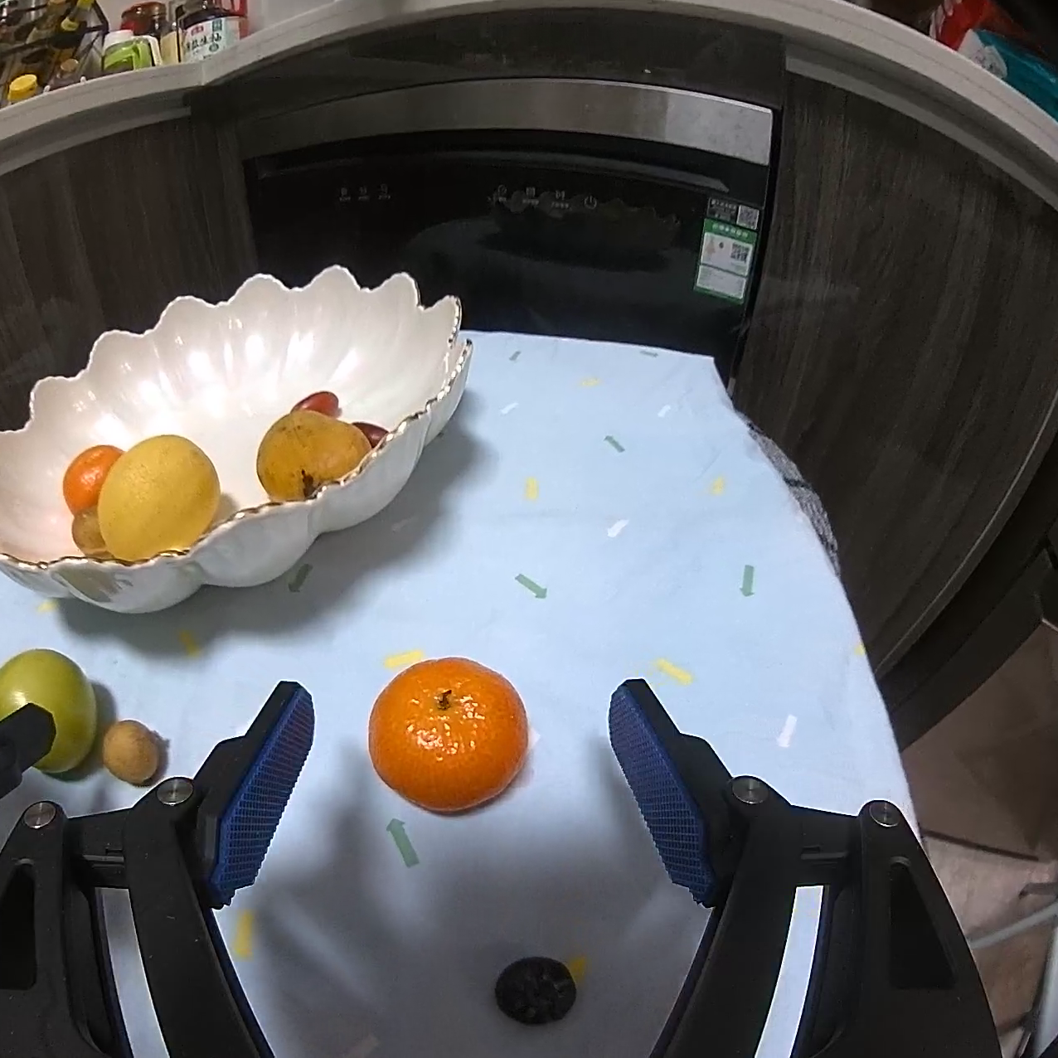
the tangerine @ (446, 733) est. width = 1.8 in
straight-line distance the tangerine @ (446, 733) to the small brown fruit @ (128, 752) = 4.4 in
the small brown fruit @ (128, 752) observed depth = 5.5 in
